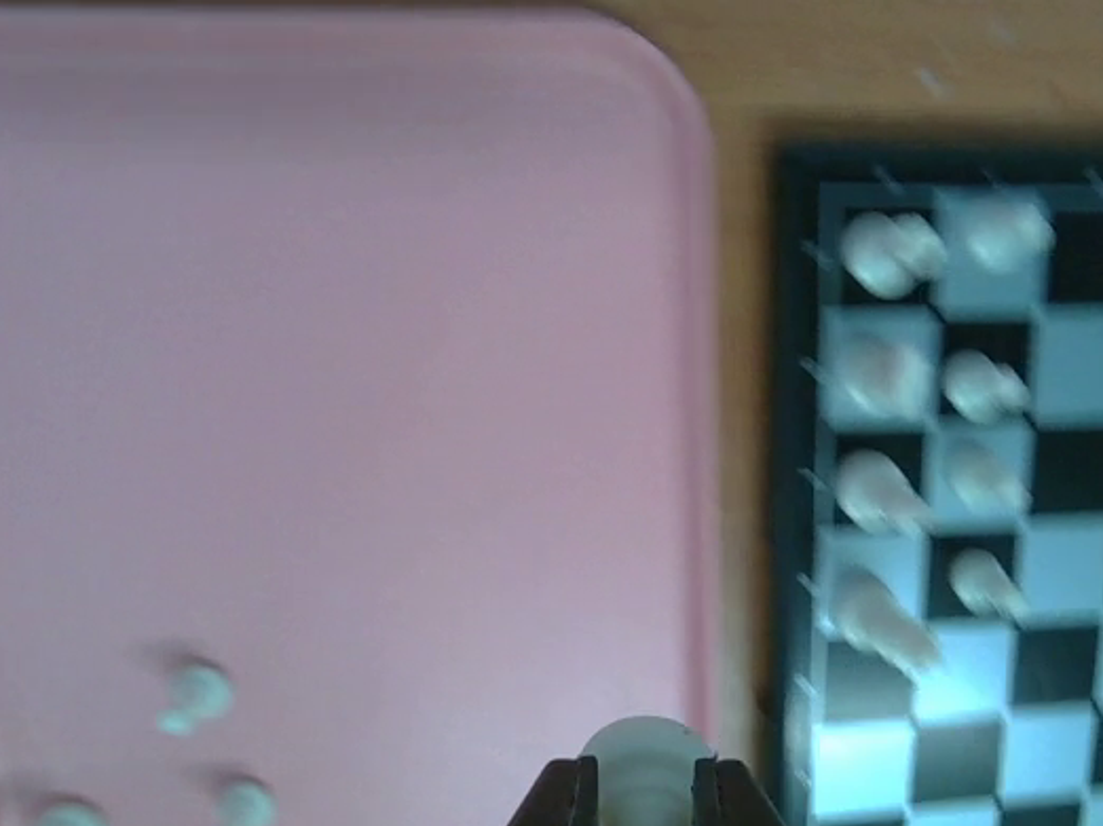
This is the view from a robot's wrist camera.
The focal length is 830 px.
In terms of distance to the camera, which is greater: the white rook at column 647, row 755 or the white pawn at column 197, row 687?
My answer is the white pawn.
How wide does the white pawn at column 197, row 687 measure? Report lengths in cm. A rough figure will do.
Maybe 2 centimeters.
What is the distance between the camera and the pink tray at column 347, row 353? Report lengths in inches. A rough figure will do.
I'd say 9 inches.
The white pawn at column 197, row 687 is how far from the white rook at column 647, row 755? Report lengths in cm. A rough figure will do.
19 centimeters or so.
